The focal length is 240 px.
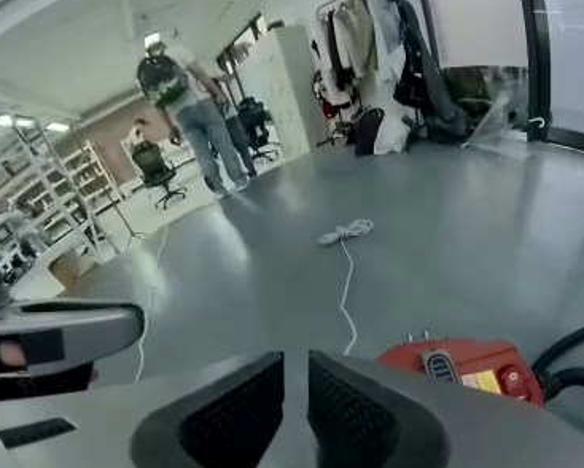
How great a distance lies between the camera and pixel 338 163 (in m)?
2.250

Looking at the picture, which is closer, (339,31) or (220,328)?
(220,328)

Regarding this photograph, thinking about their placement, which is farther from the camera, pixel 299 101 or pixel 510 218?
pixel 299 101

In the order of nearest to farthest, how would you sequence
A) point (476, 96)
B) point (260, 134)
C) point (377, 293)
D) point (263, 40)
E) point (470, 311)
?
point (470, 311) → point (377, 293) → point (476, 96) → point (263, 40) → point (260, 134)

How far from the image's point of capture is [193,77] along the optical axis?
67.03 inches

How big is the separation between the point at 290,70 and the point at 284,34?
478 millimetres

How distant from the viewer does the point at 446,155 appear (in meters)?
1.763

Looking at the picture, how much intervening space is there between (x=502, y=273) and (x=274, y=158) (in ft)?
13.048

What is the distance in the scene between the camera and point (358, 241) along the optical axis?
1.206 meters

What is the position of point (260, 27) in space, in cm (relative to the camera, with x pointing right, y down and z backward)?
(-55.7, -371.0, -356.8)

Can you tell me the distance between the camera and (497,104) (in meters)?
1.383

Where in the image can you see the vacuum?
(463, 370)

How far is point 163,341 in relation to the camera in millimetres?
1008

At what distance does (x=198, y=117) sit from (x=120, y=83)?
434.1cm

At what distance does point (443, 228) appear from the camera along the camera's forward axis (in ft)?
3.594

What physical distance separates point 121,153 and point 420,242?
6927 mm

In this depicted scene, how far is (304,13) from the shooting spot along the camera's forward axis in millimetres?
2399

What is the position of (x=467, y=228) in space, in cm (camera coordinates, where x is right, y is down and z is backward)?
(85.7, -2.9, -104.0)
